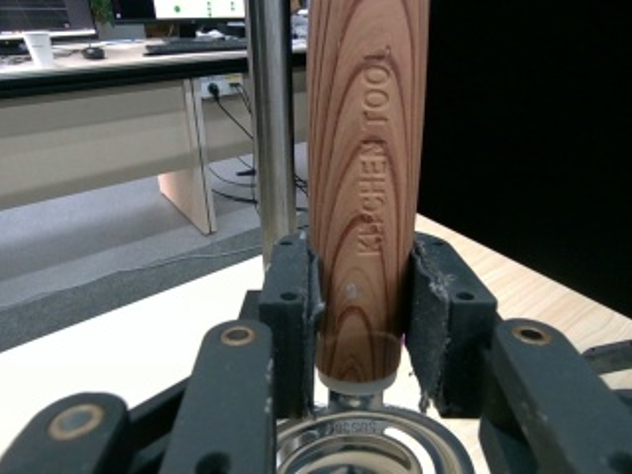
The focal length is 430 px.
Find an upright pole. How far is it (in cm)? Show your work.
Location: (271, 127)
Edges: (256, 134), (293, 132)
Apparent size = √((293 − 256)² + (134 − 132)²) = 37 px
Actual size ≈ 1.7 cm
Depth = focal length × actual size / apparent size = 430 × 1.7 / 37 = 19.8 cm
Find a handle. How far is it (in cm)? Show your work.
Location: (366, 186)
Edges: (309, 197), (415, 197)
Apparent size = 415 − 309 = 106 px
Actual size ≈ 2.3 cm
Depth = focal length × actual size / apparent size = 430 × 2.3 / 106 = 9.3 cm
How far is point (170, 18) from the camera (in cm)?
184.8
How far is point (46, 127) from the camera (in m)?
1.400
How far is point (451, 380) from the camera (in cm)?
8.1
